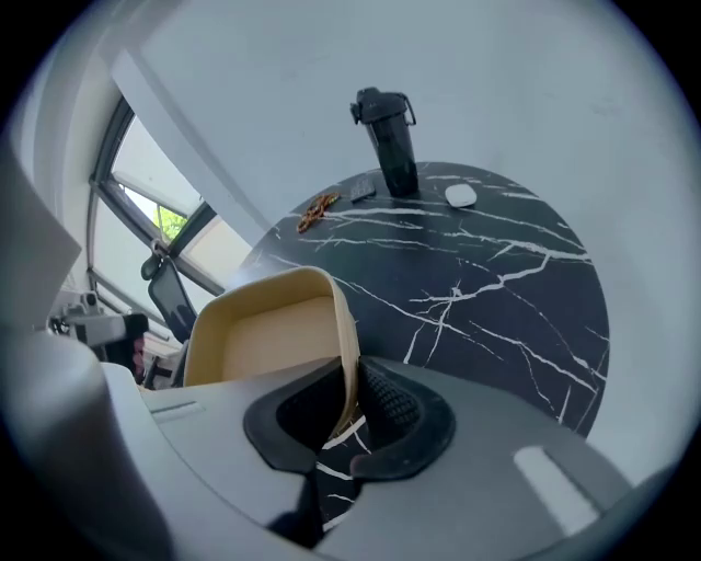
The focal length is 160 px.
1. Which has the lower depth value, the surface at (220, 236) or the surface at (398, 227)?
surface at (398, 227)
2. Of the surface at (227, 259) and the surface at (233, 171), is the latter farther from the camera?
No
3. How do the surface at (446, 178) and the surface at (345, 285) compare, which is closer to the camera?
surface at (345, 285)
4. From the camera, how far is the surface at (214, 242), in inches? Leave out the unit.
37.0
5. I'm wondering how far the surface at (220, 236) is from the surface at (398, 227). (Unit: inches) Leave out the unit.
46.1
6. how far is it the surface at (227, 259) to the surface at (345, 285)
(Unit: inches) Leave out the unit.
49.6
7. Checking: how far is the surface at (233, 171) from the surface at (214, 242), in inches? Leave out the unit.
30.0
